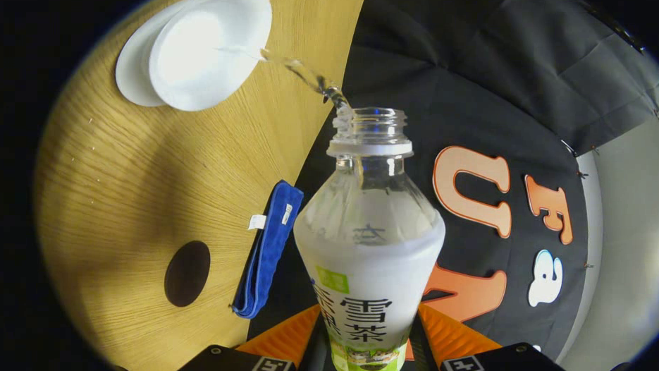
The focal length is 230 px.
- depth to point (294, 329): 0.094 meters
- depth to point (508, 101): 0.647 meters
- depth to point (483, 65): 0.547 meters
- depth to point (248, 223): 0.395 meters
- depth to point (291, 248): 0.560 meters
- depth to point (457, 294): 0.473 meters
